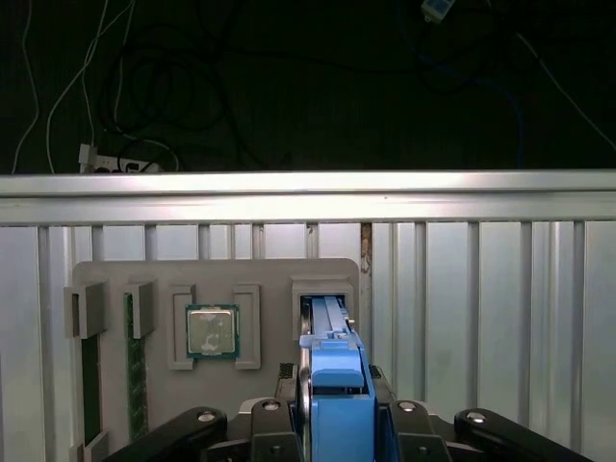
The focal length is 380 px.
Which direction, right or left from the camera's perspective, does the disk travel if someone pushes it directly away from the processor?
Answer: Right.
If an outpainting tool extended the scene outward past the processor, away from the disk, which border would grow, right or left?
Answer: Left.
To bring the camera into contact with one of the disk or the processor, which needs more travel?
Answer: The processor.
